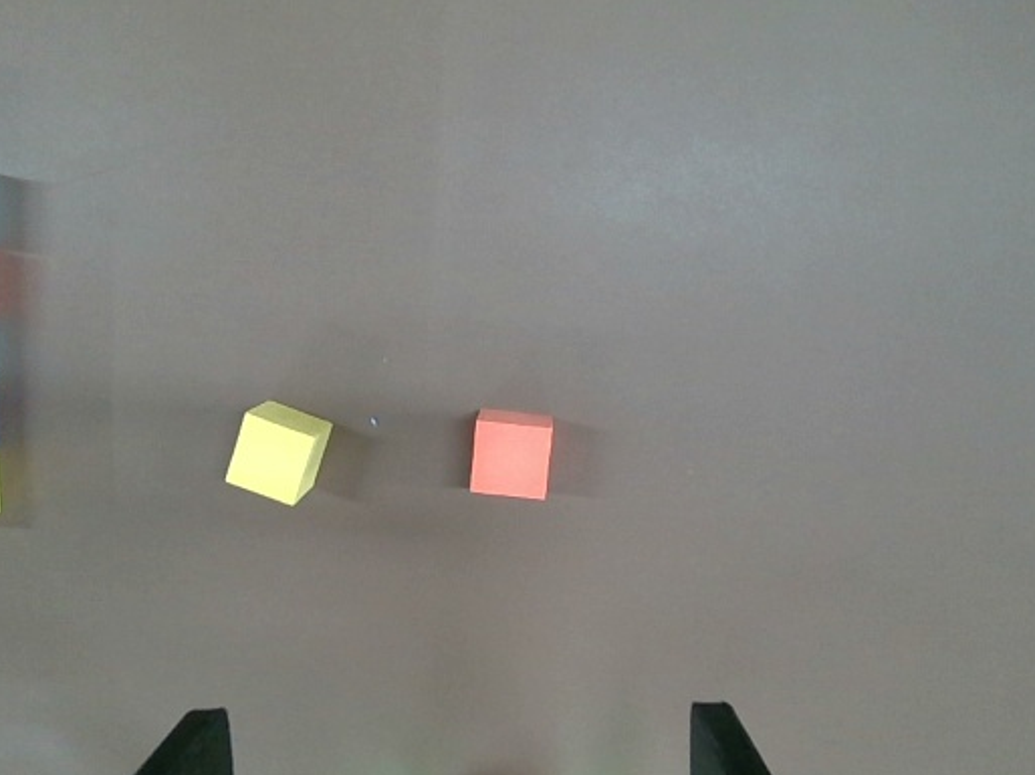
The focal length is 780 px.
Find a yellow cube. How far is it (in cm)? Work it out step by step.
Pixel: (277, 457)
Edge pixels: (263, 496), (292, 410)
Apparent span = sqrt((292 - 263)^2 + (496 - 410)^2) = 91 px
Real span: about 7.6 cm
Distance from the camera = focal length * real span / apparent span = 780 * 7.6 / 91 = 65.1 cm
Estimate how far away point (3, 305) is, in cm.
67.5
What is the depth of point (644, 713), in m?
0.735
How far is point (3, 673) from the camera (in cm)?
75.1
